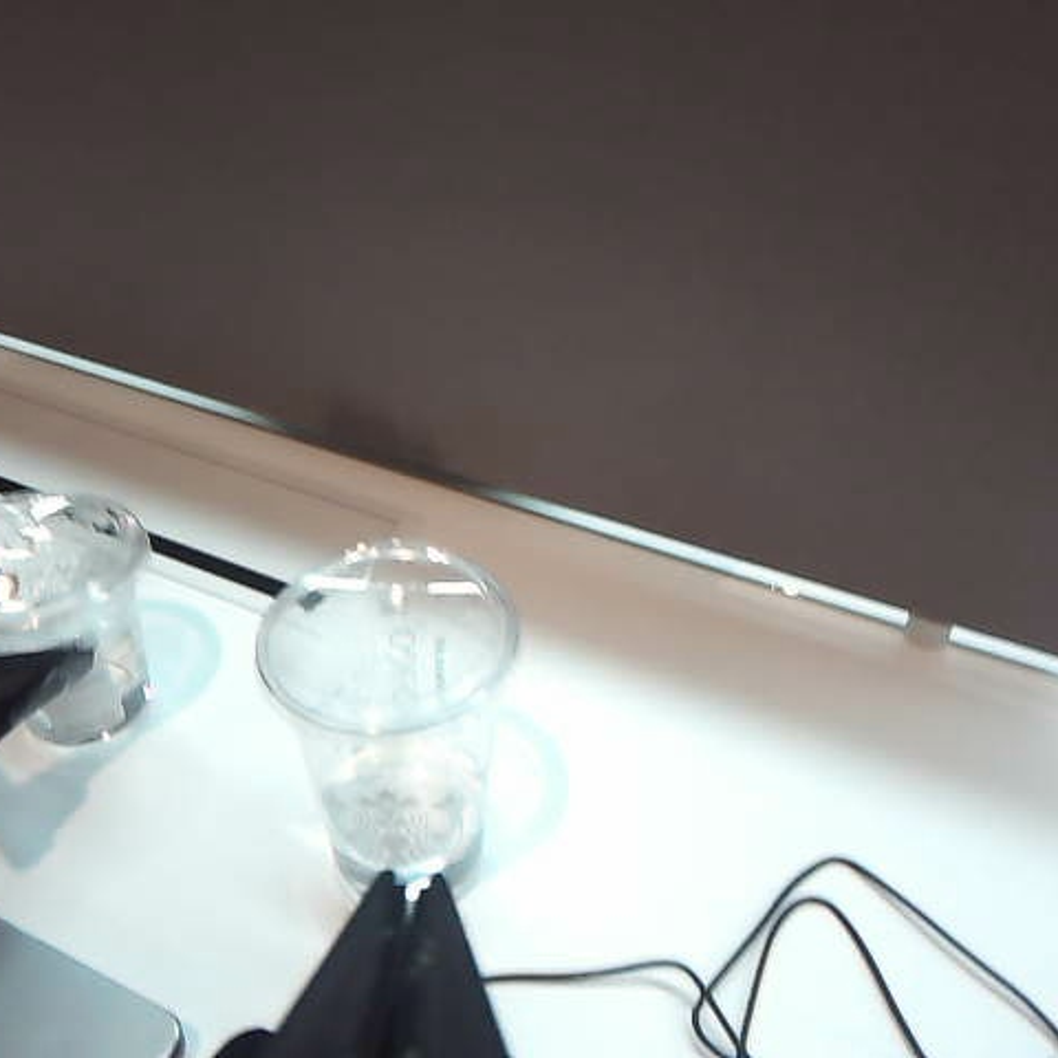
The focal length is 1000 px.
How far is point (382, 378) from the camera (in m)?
0.626
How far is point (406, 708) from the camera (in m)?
0.340
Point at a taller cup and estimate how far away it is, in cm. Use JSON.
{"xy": [386, 708], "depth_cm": 34.0}
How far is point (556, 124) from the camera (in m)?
0.468
